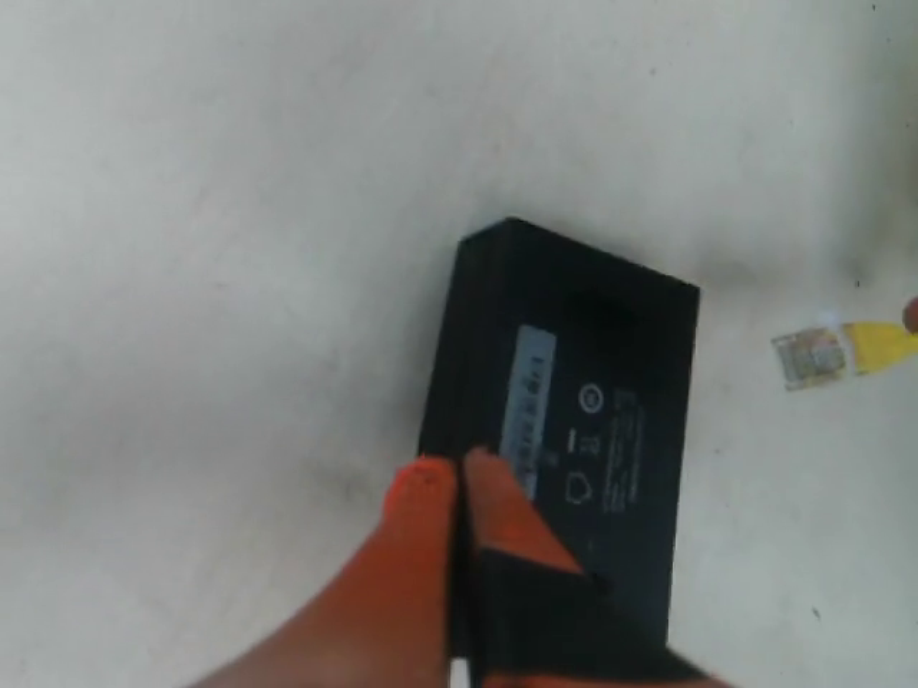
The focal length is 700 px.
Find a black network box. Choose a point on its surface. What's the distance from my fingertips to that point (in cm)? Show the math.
Where the fingertips would meet: at (466, 500), depth ≈ 12.0 cm
Black network box: at (562, 369), depth ≈ 13.4 cm
Ahead = object depth − fingertip depth = 13.4 − 12.0 = 1.4 cm
Right of the fingertips ≈ 1.8 cm
Down from the fingertips ≈ -2.1 cm
Total distance = √(ahead² + right² + down²) = √(1.4² + 1.8² + (-2.1)²) = 3.1 cm
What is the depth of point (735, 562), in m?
0.178
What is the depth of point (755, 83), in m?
0.206
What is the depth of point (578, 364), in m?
0.136
